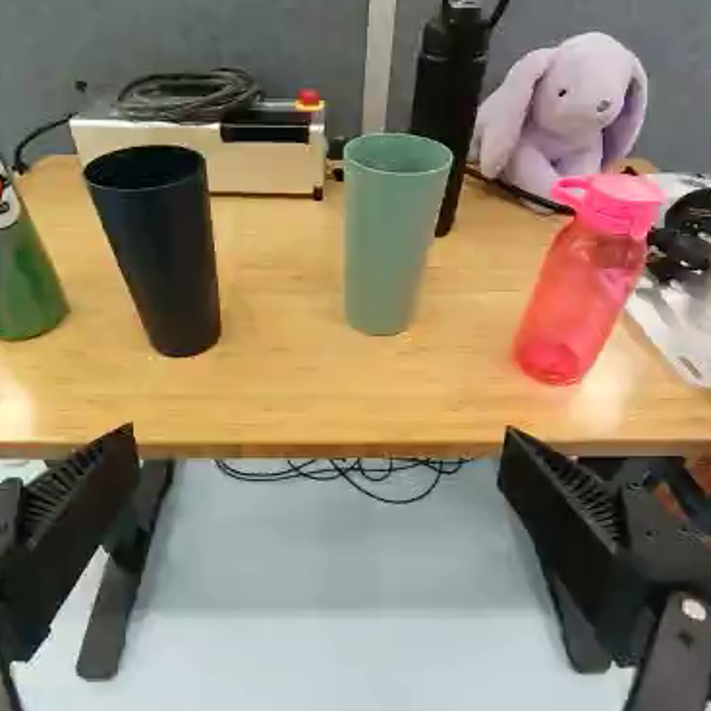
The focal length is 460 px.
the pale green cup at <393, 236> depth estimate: 0.377 meters
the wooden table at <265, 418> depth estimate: 0.380 meters
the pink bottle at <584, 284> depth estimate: 0.344 meters
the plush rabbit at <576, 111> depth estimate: 0.570 meters
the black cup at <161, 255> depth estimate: 0.356 meters
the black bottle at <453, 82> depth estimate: 0.479 meters
